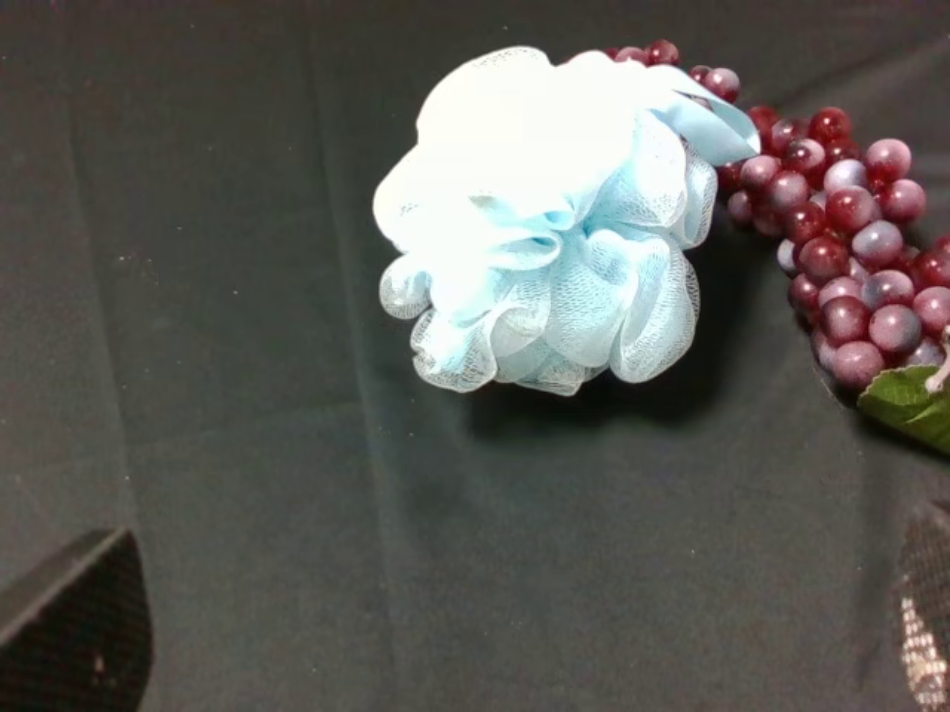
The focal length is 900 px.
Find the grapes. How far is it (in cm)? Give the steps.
Pixel: (846, 223)
Edges: (838, 190), (863, 227)
Span in pixels = √((863 - 838)² + (227 - 190)²) = 45 px
Real span ≈ 1.8 cm
Depth = focal length · real span / span in pixels = 900 · 1.8 / 45 = 36.0 cm
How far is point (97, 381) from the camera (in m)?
0.403
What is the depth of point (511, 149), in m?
0.325
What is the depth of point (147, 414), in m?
0.394
